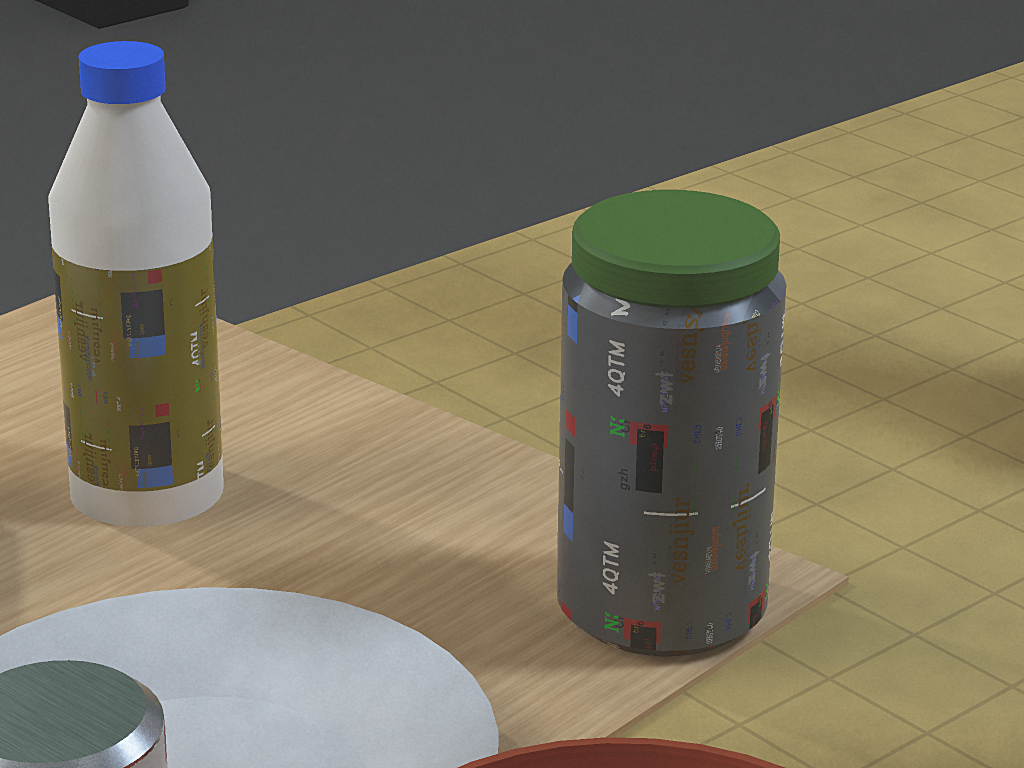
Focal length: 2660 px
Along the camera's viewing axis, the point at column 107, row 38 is 334.2 cm out.
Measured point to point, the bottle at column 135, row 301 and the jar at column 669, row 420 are 20.9 cm apart.
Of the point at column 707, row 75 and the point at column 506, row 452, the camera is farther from the point at column 707, row 75.
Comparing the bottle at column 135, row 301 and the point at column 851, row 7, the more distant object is the point at column 851, row 7.
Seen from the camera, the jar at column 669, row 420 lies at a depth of 87.1 cm.
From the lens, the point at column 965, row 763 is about 86.7 cm away.
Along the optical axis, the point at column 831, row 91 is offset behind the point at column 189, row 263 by 222.9 cm.
